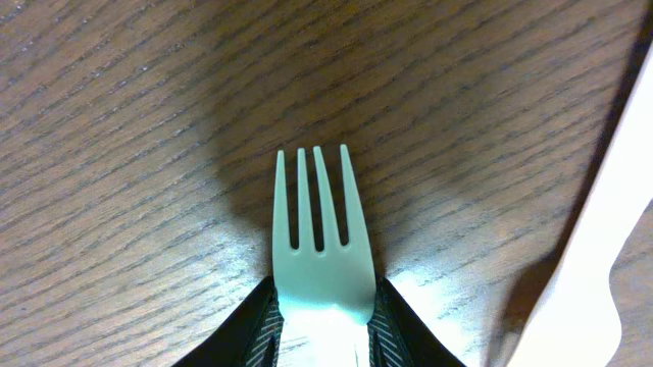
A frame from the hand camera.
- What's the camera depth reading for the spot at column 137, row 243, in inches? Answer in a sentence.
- From the viewpoint of this photo, the spot at column 137, row 243 is 3.7 inches away.
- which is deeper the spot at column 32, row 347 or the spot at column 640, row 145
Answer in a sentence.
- Comparing the spot at column 32, row 347 with the spot at column 640, row 145, the object at greater depth is the spot at column 32, row 347.
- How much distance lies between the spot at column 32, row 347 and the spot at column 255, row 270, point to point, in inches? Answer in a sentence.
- The distance from the spot at column 32, row 347 to the spot at column 255, row 270 is 3.4 inches.
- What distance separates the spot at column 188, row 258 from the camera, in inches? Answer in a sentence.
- The spot at column 188, row 258 is at a depth of 3.7 inches.
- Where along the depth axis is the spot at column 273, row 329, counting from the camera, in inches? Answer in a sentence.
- The depth of the spot at column 273, row 329 is 3.7 inches.
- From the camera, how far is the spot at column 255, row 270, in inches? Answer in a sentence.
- The spot at column 255, row 270 sits 3.8 inches from the camera.
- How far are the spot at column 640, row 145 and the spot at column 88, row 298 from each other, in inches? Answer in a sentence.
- In the real scene, the spot at column 640, row 145 and the spot at column 88, row 298 are separated by 6.1 inches, point to point.
